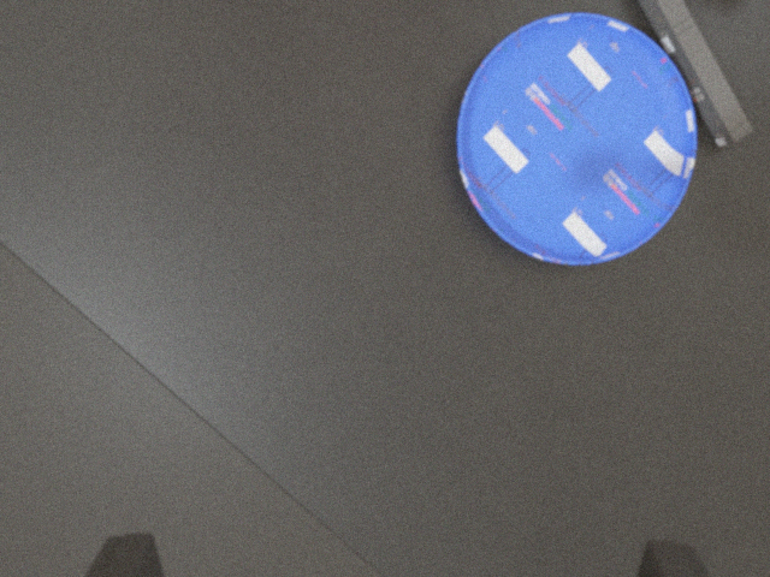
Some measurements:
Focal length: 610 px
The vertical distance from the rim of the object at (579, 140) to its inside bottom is 0.012 meters.
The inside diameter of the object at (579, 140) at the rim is 0.154 meters.
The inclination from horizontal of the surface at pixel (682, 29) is 0 degrees.
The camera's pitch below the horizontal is 83 degrees.
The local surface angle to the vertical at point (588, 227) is 90 degrees.
